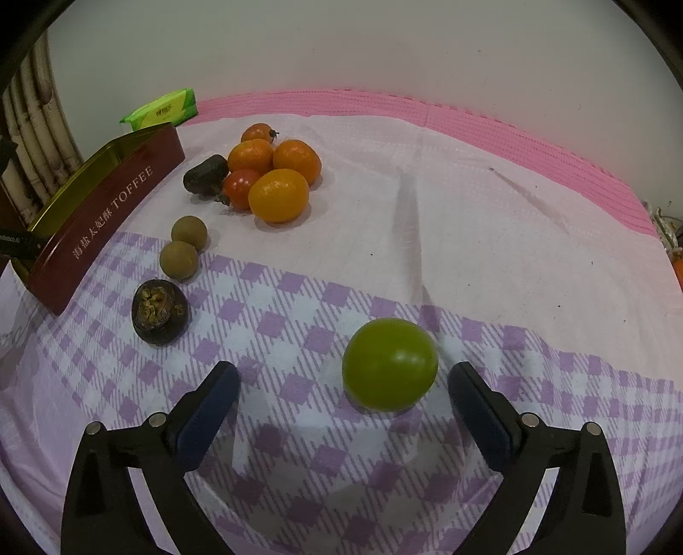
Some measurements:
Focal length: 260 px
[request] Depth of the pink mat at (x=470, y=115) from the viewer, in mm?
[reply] approx. 312 millimetres
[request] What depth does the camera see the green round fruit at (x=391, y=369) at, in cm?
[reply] approx. 8.6 centimetres
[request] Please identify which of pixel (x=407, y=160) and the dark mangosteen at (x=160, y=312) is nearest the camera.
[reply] the dark mangosteen at (x=160, y=312)
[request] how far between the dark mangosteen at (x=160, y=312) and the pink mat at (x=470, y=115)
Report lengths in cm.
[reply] approx. 45.6 centimetres
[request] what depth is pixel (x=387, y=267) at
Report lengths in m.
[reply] approx. 0.148 metres
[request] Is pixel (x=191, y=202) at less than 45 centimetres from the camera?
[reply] yes
